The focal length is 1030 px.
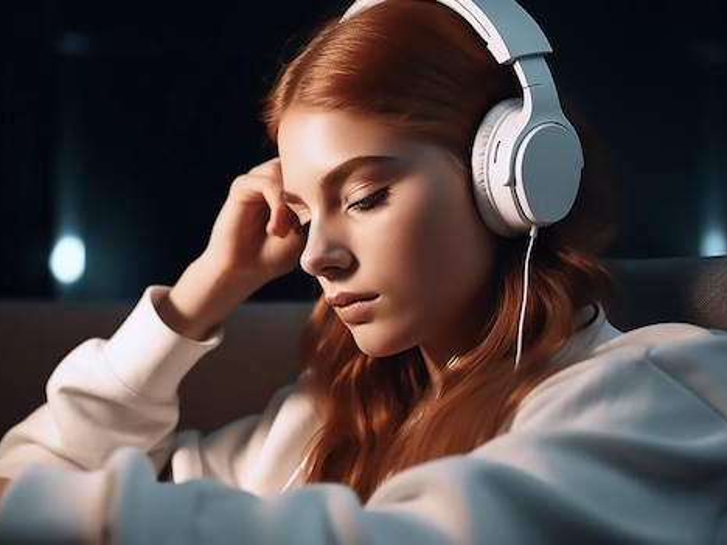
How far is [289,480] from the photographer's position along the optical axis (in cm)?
110

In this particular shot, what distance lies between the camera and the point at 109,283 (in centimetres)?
194

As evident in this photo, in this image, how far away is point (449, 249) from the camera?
35.3 inches

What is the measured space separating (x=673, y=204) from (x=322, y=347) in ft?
3.55

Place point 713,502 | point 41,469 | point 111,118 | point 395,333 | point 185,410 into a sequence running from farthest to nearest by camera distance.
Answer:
point 111,118 > point 185,410 > point 395,333 > point 713,502 > point 41,469

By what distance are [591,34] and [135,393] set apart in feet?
4.08

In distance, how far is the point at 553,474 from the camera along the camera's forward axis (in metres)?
0.64

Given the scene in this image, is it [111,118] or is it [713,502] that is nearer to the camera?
[713,502]

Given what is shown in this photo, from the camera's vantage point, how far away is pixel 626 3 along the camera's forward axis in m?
2.03

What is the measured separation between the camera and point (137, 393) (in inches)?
46.5

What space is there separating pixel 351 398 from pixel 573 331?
300mm

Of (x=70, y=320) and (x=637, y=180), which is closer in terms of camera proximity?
(x=70, y=320)

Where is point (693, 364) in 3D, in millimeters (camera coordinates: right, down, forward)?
(242, 67, 769)

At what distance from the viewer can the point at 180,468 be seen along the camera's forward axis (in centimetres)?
120

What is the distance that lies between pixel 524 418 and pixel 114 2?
151cm

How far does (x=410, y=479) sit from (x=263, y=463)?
0.51 meters

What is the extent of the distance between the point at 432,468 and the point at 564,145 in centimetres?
35

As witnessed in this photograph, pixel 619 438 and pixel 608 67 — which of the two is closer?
pixel 619 438

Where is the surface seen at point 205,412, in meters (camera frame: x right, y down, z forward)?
(-0.21, 0.18, 1.36)

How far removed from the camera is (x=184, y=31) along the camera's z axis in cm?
200

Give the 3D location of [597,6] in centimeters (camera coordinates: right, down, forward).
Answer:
(45, -52, 203)

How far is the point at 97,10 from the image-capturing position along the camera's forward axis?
199 cm

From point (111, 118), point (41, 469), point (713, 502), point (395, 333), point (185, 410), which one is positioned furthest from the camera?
point (111, 118)
